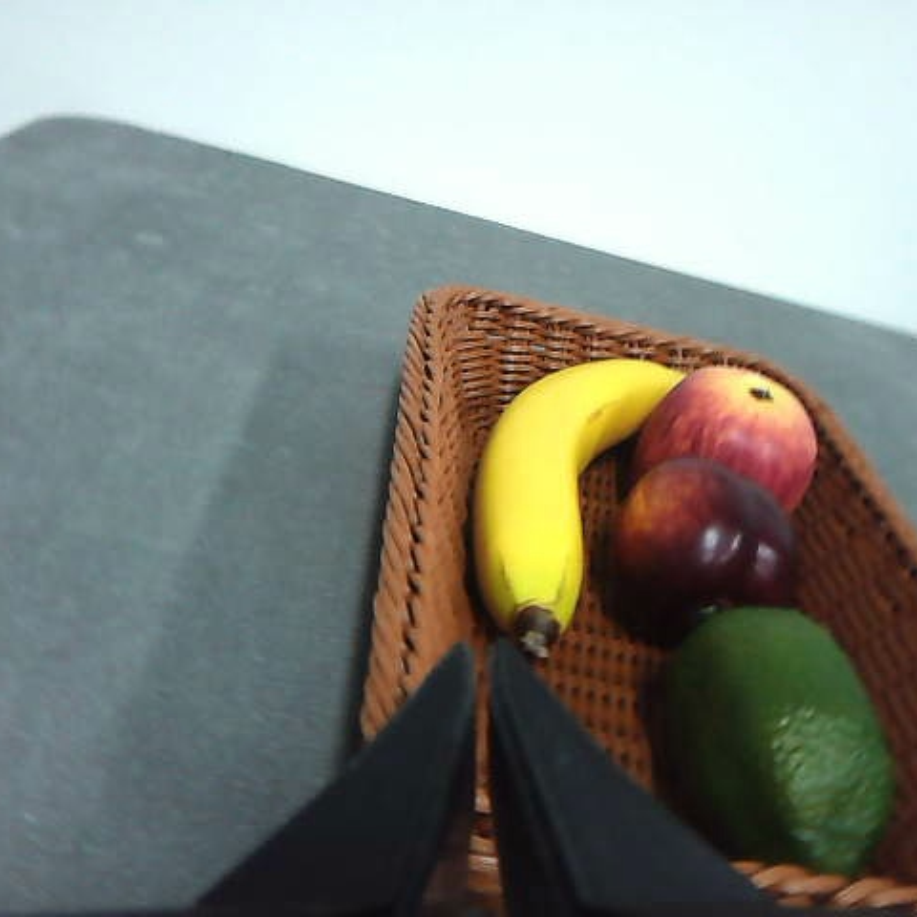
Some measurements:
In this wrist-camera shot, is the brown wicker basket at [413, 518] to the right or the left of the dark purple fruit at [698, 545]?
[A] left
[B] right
A
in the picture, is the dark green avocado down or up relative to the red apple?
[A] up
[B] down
B
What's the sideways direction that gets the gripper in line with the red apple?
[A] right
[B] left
A
